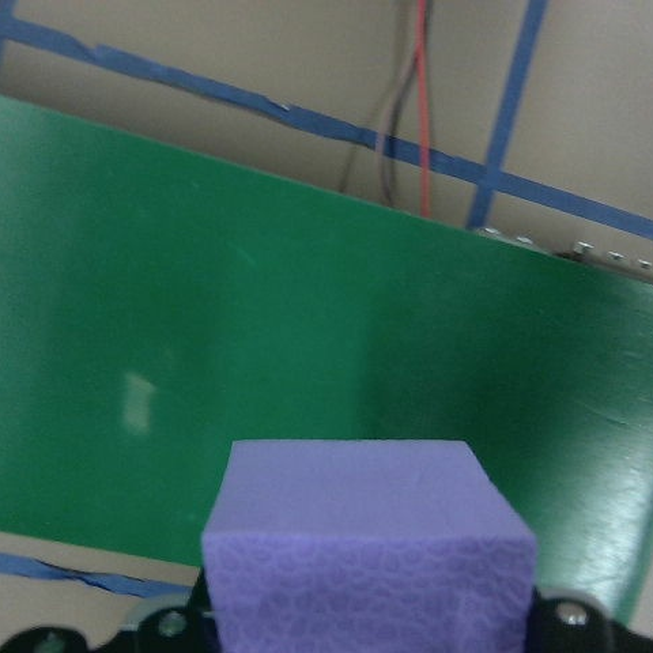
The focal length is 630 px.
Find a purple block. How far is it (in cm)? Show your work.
Position in the image: (354, 544)
Edges: (203, 546), (535, 546)
Size in pixels = 535 - 203 = 332 px
True size ~ 6.5 cm
Distance from the camera = focal length * true size / size in pixels = 630 * 6.5 / 332 = 12.3 cm
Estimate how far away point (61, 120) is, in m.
0.21
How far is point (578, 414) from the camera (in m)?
0.25
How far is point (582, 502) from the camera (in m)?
0.26
